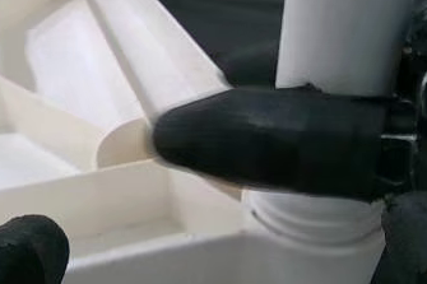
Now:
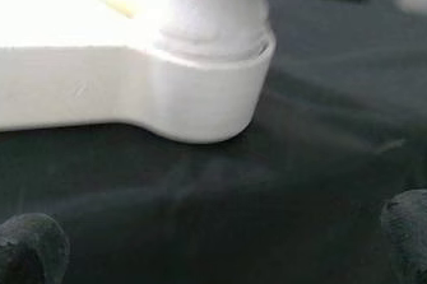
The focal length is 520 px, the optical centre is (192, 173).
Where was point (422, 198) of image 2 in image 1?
on the gripper
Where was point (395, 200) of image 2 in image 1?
on the gripper
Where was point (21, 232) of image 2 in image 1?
on the gripper
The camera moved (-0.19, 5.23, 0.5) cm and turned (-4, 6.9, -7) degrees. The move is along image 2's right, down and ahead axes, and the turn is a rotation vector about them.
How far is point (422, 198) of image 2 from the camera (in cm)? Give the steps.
In image 1: it moves with the camera, so can't triangulate
Depth ≈ 9.4 cm
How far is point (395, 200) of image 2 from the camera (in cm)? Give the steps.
In image 1: it moves with the camera, so can't triangulate
Depth ≈ 10.0 cm
